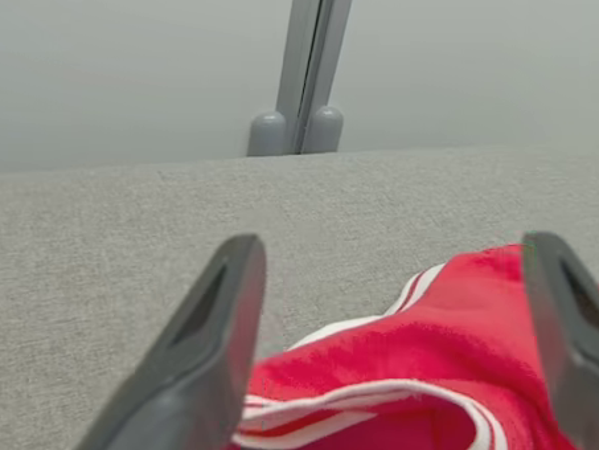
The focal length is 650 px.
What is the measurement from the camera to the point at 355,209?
386 mm

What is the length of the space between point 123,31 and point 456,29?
362 millimetres

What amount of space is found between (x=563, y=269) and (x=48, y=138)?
62.9 centimetres

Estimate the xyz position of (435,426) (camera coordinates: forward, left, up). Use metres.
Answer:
(0.162, -0.033, -0.049)

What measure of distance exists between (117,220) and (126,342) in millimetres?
90

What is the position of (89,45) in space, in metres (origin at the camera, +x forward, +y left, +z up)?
(0.606, 0.184, 0.159)

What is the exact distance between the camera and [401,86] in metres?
0.764

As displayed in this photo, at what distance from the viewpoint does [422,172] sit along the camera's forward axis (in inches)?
17.23

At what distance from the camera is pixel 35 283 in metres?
0.307

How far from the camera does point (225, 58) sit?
65.8cm

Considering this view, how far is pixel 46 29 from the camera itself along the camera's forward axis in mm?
584

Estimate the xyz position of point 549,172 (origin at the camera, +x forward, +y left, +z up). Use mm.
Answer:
(465, -183, 37)

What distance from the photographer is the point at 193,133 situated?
0.704 metres

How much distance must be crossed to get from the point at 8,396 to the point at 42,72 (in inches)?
16.42

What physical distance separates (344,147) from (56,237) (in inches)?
19.72

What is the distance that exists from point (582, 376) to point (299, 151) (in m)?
0.701

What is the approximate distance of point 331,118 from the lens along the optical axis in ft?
2.473

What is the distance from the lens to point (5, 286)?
304 millimetres
